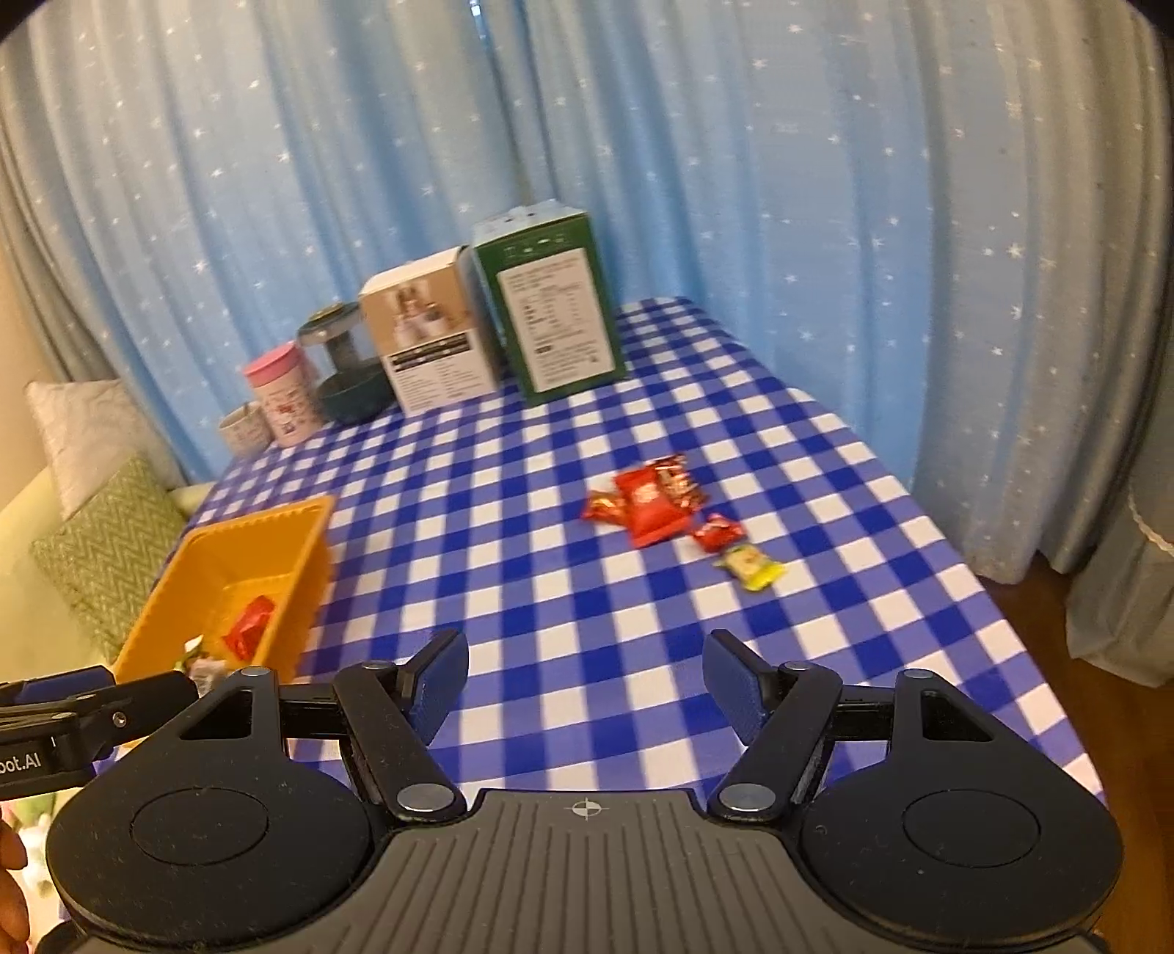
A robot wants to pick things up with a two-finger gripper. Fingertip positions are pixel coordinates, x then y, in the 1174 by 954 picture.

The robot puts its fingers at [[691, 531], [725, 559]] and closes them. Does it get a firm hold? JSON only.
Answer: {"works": true}

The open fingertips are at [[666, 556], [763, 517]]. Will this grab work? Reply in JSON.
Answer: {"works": true}

